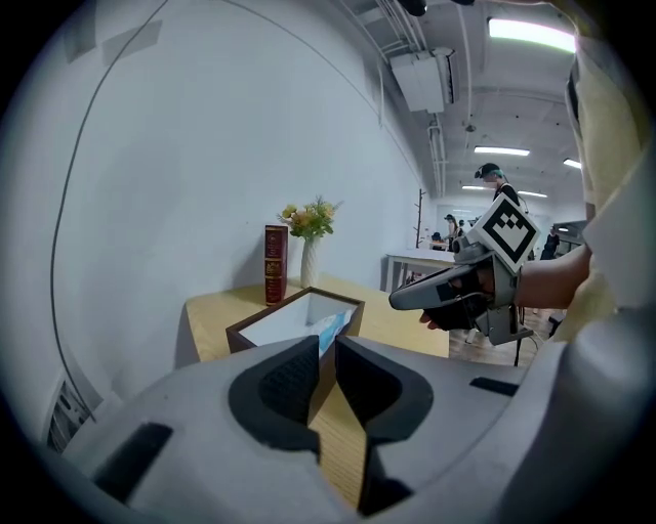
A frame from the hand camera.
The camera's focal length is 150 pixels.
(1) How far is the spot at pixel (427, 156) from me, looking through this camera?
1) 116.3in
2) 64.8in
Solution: 1
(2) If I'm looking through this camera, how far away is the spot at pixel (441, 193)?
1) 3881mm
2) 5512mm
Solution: 1
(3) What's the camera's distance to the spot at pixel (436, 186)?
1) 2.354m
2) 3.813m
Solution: 2
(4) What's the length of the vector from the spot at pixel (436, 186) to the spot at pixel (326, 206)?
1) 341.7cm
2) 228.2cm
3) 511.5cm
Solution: 3
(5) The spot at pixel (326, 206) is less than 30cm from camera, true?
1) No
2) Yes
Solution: 1
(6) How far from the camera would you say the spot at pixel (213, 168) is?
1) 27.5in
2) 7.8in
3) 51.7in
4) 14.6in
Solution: 4
